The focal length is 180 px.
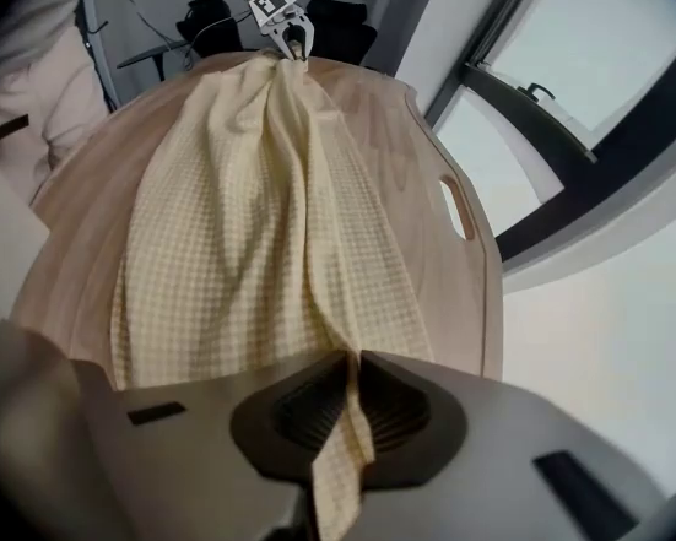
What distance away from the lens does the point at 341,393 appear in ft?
0.33

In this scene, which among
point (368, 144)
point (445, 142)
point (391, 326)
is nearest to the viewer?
point (391, 326)

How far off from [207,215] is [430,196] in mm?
241

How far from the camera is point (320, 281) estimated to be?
0.13 meters

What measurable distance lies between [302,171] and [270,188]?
0.03m

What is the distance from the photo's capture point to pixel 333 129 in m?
0.22

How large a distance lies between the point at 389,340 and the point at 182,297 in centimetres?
15.6

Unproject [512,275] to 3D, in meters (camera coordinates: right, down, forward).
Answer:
(0.494, 0.022, 0.396)

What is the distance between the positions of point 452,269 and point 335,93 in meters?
0.40

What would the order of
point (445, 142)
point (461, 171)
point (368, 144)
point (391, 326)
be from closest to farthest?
point (391, 326) → point (368, 144) → point (461, 171) → point (445, 142)

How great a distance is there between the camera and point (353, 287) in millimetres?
141

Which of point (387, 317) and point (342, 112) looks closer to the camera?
point (387, 317)

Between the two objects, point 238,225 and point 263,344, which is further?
point 238,225

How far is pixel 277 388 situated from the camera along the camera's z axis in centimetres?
7.0

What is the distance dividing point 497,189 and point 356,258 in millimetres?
622

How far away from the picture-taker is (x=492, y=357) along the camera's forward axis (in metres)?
0.14

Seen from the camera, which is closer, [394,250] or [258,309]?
[258,309]

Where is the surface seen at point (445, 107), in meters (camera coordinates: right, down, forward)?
(0.568, -0.874, 0.673)

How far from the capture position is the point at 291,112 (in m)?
0.18

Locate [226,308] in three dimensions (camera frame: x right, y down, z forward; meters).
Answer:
(-0.076, 0.026, 0.115)

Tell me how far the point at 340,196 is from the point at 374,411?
177 mm

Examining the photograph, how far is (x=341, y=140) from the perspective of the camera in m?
0.21

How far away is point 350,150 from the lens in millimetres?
207
